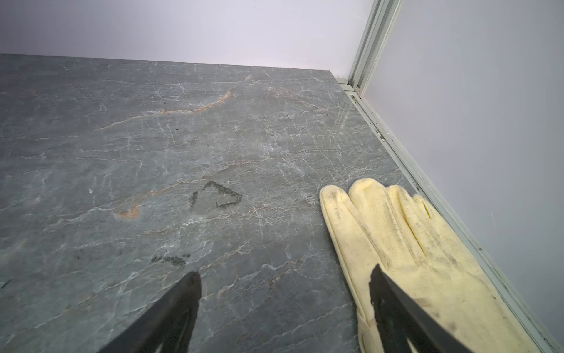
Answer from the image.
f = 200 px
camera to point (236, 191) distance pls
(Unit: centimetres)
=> 20.9 centimetres.
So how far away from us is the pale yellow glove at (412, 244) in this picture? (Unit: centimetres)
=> It's roughly 18.2 centimetres from the lens.
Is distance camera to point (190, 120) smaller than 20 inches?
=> yes
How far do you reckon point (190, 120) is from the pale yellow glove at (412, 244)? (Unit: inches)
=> approx 11.5 inches
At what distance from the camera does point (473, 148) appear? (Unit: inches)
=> Approximately 10.2 inches.
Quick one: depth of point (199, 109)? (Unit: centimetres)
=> It's roughly 29.0 centimetres from the lens.
